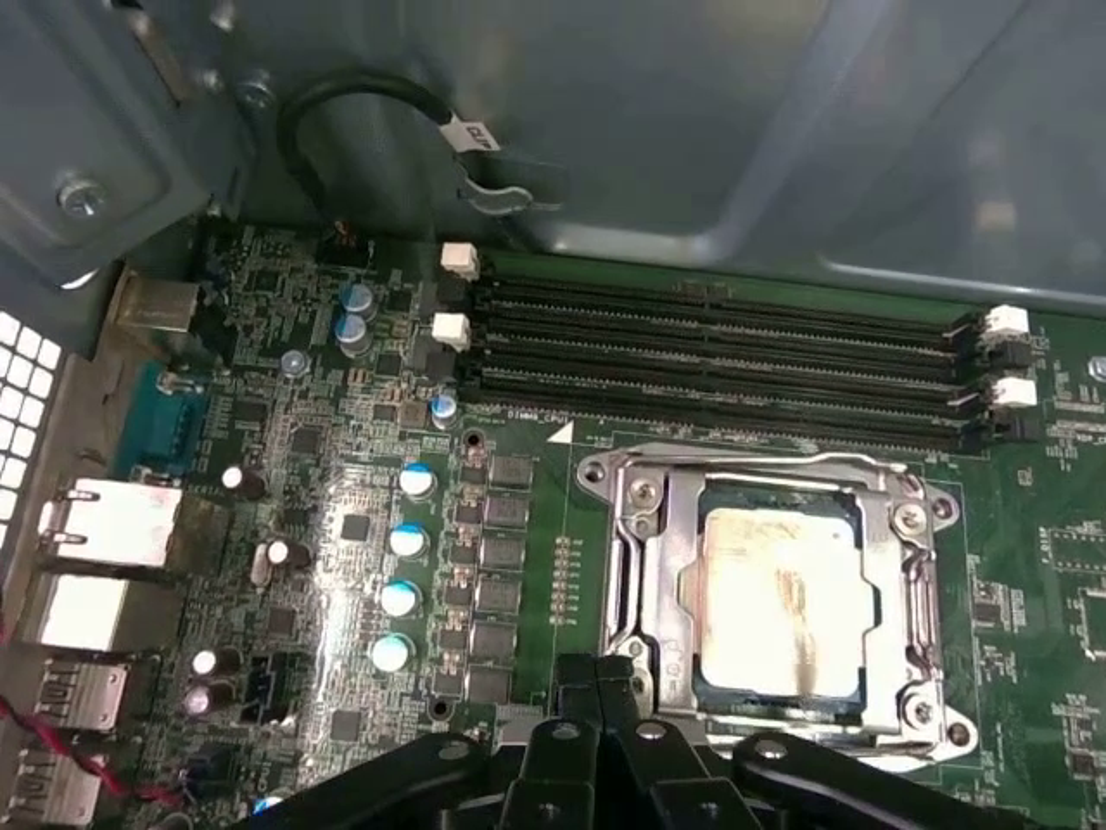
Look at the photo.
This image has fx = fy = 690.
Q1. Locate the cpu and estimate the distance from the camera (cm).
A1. 771,587, 17 centimetres

